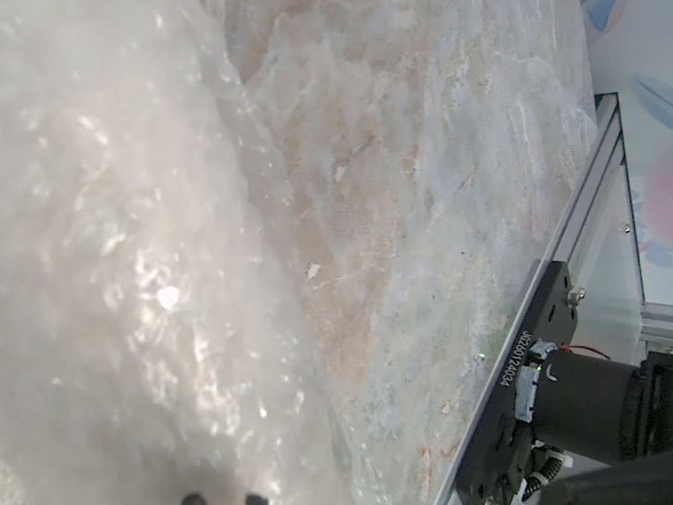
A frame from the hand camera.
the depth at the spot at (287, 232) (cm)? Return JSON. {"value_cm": 19.2}
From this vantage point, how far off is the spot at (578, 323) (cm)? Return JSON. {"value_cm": 49.9}
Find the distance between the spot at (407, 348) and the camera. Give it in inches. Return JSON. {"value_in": 10.8}
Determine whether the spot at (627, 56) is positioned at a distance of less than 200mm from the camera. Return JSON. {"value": false}
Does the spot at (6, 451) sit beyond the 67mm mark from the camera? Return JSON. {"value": true}
